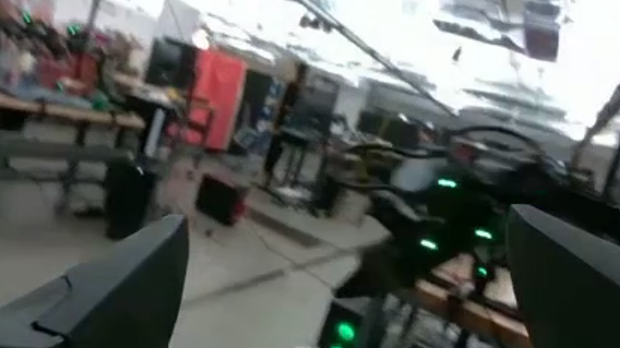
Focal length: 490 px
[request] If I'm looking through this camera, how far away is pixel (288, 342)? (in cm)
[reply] The depth is 282.5 centimetres.
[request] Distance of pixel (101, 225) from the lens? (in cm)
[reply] It's 363.5 centimetres away.
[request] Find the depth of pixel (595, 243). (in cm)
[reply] About 8.5 centimetres from the camera.
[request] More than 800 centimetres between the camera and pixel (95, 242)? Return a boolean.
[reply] false
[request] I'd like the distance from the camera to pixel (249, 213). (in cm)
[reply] It's roughly 509.6 centimetres from the lens.
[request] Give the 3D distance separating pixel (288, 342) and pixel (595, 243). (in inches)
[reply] About 114.4 inches.
